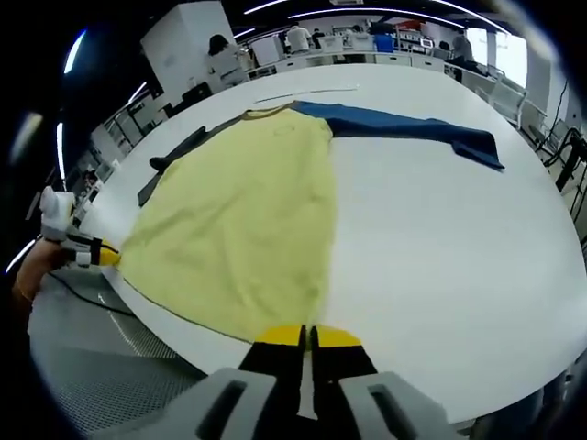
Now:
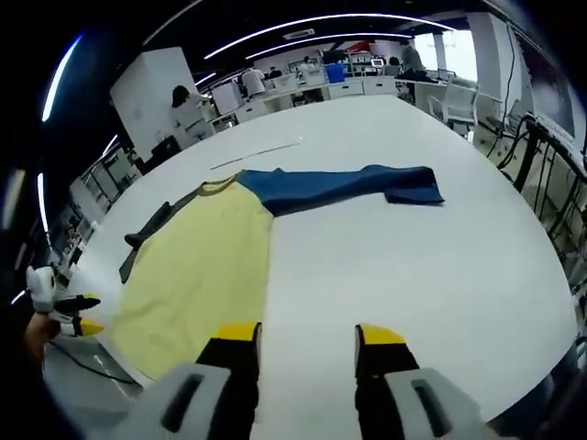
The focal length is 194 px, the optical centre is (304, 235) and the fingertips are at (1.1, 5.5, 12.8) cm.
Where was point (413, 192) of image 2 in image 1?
[477, 151]
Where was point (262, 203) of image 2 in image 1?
[326, 120]
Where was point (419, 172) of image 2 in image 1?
[482, 135]
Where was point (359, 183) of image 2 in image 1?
[427, 128]
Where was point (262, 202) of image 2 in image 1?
[326, 119]
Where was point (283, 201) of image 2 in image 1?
[348, 123]
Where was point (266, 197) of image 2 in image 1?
[329, 117]
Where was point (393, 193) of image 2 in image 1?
[460, 146]
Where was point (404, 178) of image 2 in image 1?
[470, 136]
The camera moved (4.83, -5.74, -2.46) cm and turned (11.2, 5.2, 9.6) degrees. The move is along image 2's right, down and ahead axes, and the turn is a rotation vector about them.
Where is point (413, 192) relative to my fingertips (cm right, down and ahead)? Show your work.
Match in image 1: (477, 151)
Lens distortion: too large to triangulate
Depth by eye ≈ 23.9 cm
Right of the camera ≈ 15.4 cm
Down from the camera ≈ -6.2 cm
Offset = (right, down, depth) - fingertips = (15.4, -6.2, 23.9) - (1.1, 5.5, 12.8) = (14.3, -11.7, 11.1) cm
Would the fingertips close on that exact spot? no
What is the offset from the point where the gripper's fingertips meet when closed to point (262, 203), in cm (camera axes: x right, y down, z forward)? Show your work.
Match in image 1: (326, 120)
Lens distortion: too large to triangulate
Depth by eye ≈ 28.3 cm
Right of the camera ≈ -6.2 cm
Down from the camera ≈ -4.8 cm
Offset = (right, down, depth) - fingertips = (-6.2, -4.8, 28.3) - (1.1, 5.5, 12.8) = (-7.3, -10.3, 15.5) cm
Would the fingertips close on that exact spot? no
